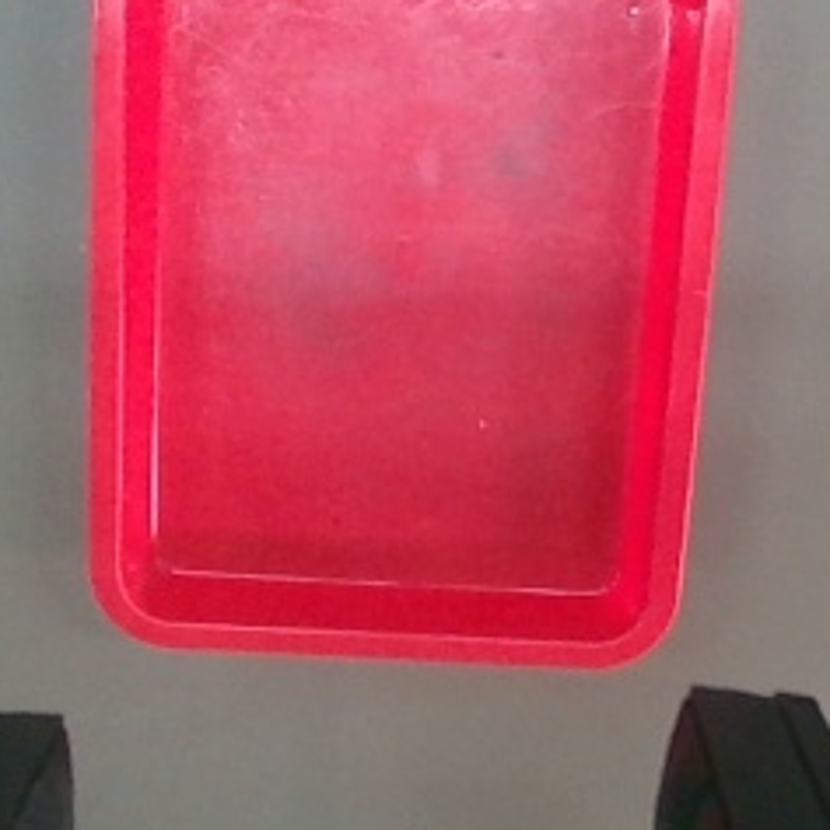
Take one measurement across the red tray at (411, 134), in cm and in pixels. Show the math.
Actual size ≈ 26.0 cm
Edge pixels: (96, 260), (704, 296)
Size in pixels = √((704 − 96)² + (296 − 260)²) = 609 px
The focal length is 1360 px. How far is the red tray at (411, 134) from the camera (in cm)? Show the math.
Depth = focal length × actual size ÷ size in pixels = 1360 × 26.0 ÷ 609 = 58.1 cm
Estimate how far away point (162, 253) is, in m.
0.602
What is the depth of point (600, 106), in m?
0.591
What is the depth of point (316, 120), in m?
0.591
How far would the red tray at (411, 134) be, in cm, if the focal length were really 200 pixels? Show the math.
Depth = focal length × actual size ÷ size in pixels = 200 × 26.0 ÷ 609 = 8.5 cm
